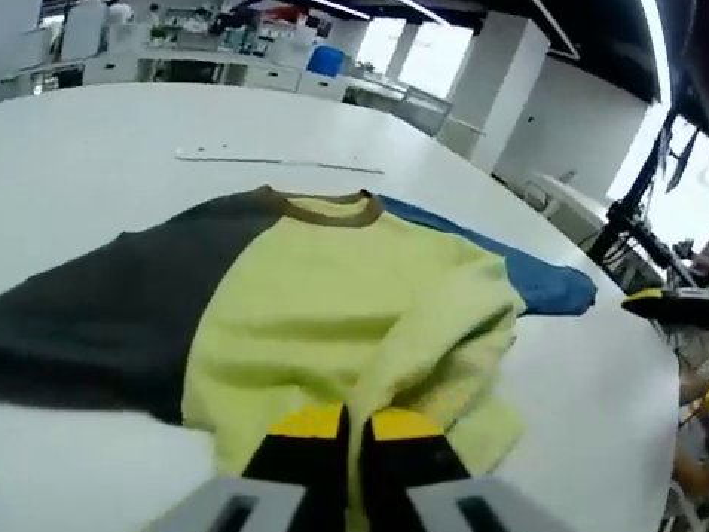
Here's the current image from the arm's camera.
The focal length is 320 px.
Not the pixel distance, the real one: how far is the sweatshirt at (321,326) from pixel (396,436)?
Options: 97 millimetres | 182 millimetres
97 millimetres
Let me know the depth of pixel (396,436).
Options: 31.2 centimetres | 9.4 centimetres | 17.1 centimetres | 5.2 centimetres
9.4 centimetres
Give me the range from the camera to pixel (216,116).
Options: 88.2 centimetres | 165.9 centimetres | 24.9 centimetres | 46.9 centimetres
46.9 centimetres
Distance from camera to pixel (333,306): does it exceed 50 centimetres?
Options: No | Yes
No
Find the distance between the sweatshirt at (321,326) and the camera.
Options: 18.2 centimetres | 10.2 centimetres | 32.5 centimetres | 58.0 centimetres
18.2 centimetres
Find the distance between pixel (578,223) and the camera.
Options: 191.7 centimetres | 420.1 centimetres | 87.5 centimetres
191.7 centimetres
